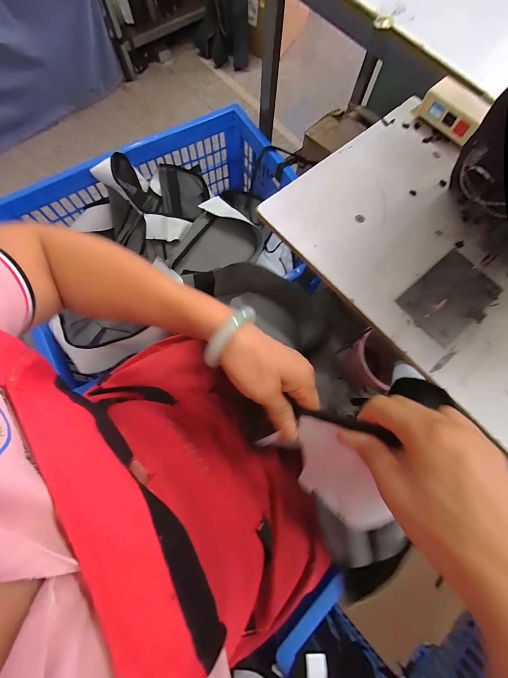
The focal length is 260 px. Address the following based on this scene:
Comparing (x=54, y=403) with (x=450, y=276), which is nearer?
(x=54, y=403)

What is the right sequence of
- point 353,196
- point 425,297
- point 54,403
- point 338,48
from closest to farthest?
point 54,403 < point 425,297 < point 353,196 < point 338,48

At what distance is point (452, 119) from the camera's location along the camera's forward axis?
444 mm

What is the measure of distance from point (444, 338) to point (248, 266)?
0.349m

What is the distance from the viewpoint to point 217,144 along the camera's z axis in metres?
0.904

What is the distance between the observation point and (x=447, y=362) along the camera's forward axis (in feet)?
1.163

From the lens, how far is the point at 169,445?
11.51 inches

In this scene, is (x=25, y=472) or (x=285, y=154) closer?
(x=25, y=472)

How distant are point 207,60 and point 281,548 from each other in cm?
217.4

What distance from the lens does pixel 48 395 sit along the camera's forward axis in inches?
8.29

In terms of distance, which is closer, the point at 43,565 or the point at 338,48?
the point at 43,565

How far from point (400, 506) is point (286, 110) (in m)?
1.756

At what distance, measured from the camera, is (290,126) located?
1.383 meters

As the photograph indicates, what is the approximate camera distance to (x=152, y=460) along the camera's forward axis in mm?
265

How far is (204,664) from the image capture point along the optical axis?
0.552 feet

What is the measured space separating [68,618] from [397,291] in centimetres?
45.6

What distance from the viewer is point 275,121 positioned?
1370 mm

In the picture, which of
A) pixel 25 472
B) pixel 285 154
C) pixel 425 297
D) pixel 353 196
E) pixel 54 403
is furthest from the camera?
pixel 285 154

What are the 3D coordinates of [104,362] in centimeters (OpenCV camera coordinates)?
(-30.1, 4.7, 52.7)

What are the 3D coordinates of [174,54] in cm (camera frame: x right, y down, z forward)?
(-43.9, -158.1, 145.1)

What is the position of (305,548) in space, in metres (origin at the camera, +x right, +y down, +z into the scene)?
(0.070, 0.284, 0.354)

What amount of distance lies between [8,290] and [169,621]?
0.268 meters

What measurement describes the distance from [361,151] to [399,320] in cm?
31.0
